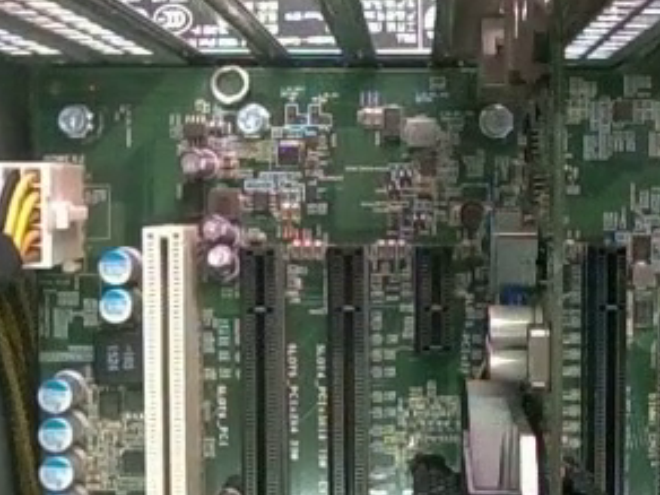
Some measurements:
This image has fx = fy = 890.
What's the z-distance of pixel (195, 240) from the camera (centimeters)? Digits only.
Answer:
21.5
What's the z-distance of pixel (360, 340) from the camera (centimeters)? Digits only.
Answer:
21.6
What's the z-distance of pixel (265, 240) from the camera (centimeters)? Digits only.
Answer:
21.8
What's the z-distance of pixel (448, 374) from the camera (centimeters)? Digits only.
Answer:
21.6
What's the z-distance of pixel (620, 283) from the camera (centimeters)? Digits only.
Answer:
20.7
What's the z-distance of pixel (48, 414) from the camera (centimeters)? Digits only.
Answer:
22.0
